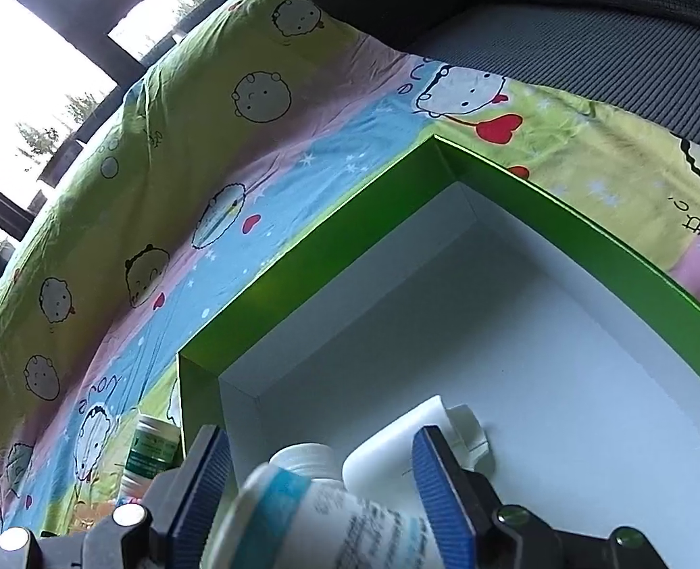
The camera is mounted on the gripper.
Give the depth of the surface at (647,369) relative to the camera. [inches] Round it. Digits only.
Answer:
6
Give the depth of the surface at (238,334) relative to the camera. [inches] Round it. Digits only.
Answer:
10
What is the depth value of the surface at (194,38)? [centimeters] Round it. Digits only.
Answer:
52
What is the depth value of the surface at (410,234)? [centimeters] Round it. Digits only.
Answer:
25
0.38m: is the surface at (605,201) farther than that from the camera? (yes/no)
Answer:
no
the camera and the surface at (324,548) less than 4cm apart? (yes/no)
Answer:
no
